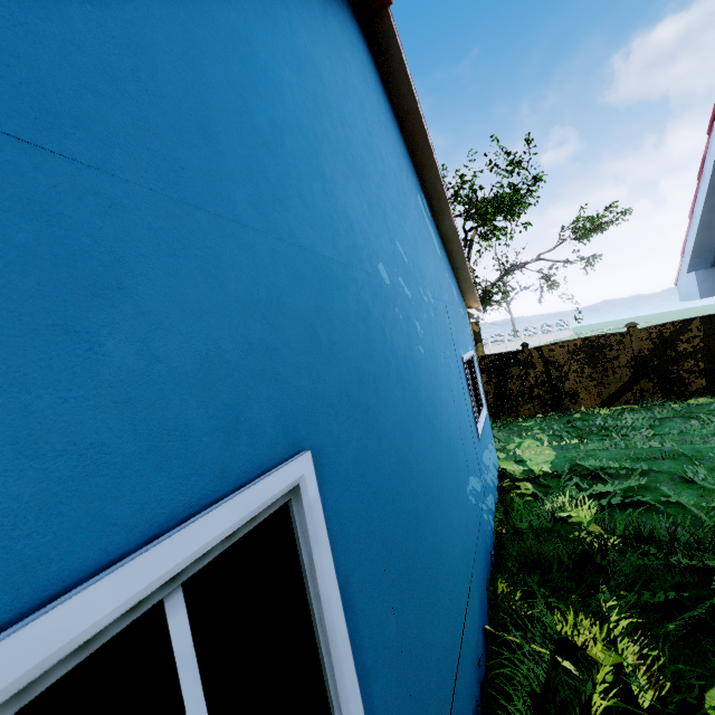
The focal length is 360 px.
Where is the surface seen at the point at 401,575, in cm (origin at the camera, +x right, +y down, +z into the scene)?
(26, 126, 207)

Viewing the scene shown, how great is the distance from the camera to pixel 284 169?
5.59ft

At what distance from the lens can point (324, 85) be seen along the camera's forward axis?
2424 mm

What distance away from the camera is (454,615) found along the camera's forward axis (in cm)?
286

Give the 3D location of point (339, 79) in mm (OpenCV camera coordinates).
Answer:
(-141, -2128, 2740)

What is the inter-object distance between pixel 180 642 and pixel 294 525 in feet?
1.66

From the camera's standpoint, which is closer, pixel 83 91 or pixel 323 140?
pixel 83 91

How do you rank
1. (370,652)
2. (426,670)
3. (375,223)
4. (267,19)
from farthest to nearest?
(375,223)
(426,670)
(267,19)
(370,652)

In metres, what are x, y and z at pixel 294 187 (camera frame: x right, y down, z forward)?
(-0.31, -0.84, 1.76)

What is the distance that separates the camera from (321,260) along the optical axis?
1.88 metres

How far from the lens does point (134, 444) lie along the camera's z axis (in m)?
0.83

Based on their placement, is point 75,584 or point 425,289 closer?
point 75,584

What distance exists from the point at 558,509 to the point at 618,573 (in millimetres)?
1706

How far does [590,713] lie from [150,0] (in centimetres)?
523

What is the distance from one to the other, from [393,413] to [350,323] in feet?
2.49

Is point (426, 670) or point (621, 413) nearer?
point (426, 670)

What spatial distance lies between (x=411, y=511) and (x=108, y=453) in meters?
2.06

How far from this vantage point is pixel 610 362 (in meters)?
11.4

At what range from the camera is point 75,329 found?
29.9 inches

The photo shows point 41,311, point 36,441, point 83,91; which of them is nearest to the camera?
point 36,441

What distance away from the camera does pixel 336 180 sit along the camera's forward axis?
2301mm

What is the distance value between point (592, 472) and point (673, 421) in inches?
148

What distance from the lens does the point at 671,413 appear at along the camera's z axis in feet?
31.7
